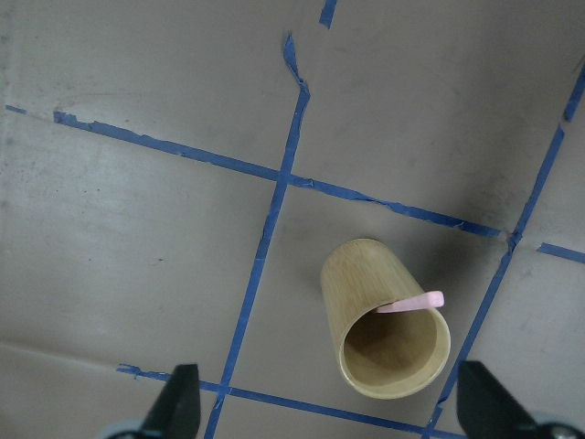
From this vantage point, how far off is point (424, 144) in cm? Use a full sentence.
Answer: In camera coordinates, point (424, 144) has a depth of 38.6 centimeters.
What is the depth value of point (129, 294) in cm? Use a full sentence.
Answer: The distance from the camera to point (129, 294) is 41.8 centimeters.
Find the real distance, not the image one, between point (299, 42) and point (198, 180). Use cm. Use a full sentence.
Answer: The Euclidean distance from point (299, 42) to point (198, 180) measures 15.0 centimeters.
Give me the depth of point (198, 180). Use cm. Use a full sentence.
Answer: The camera sees point (198, 180) at a depth of 38.9 centimeters.
